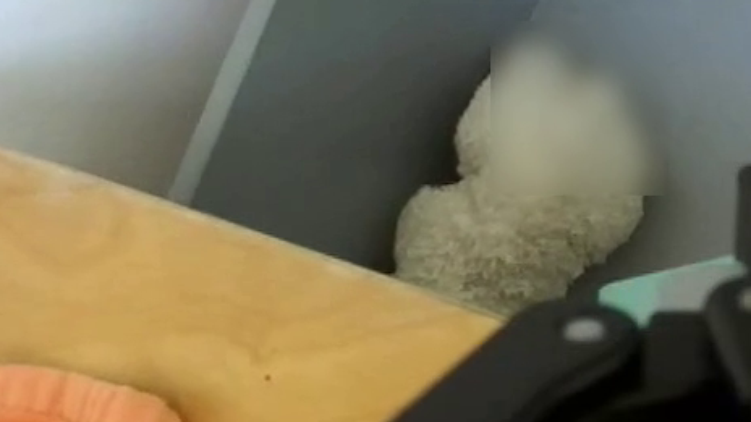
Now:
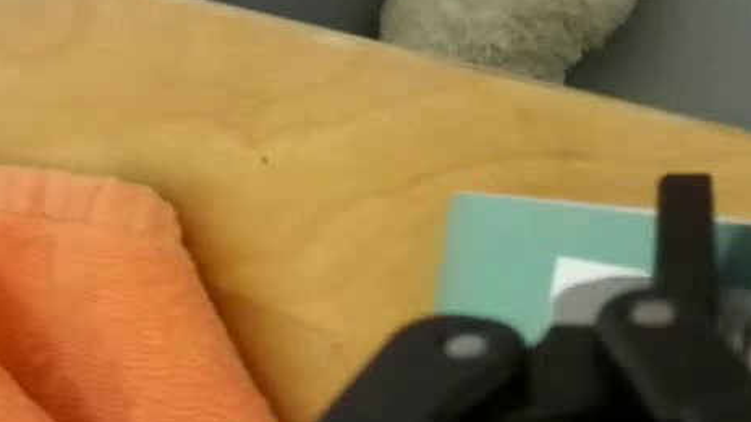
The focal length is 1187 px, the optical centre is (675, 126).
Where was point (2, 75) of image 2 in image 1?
[40, 279]
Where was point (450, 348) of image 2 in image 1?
on the gripper
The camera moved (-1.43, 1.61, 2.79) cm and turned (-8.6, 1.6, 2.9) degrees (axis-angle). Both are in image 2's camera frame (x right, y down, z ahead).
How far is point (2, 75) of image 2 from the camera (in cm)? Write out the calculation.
Match in image 1: (40, 279)
Lens distortion: small
With the camera's turn undone = (40, 279) rotated by (8.6, -1.6, -2.9) degrees = (8, 134)
Parallax in y = 134 - 75 = 59 px
Pixels from centre = 134 - 126 = 8 px
Depth = (focal length * move down - pixels from centre * move ahead) / parallax = (1187 * 1.61 - 8 * 2.79) / 59 = (1911.07 - 22.32) / 59 = 1888.75 / 59 = 32.0 cm
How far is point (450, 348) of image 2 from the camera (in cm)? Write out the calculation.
Match in image 1: it moves with the camera, so can't triangulate
Depth ≈ 11.6 cm
